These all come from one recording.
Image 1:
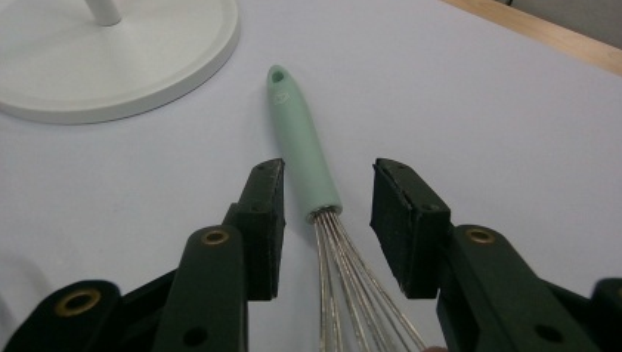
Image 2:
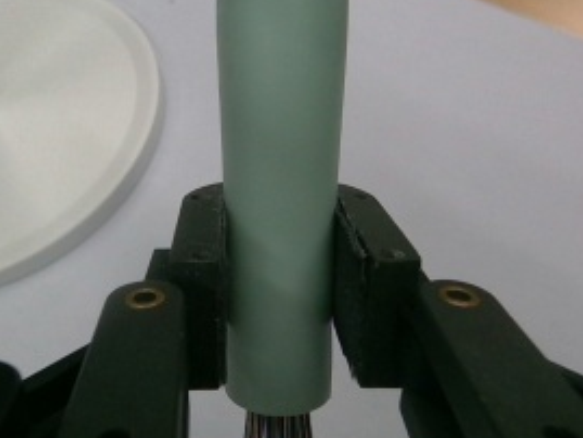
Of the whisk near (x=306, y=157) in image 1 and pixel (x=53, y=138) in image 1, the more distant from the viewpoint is pixel (x=53, y=138) in image 1.
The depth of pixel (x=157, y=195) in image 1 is seven inches.
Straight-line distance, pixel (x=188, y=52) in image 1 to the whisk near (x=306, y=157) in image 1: five inches.
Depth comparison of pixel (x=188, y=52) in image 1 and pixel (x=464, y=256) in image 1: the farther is pixel (x=188, y=52) in image 1.
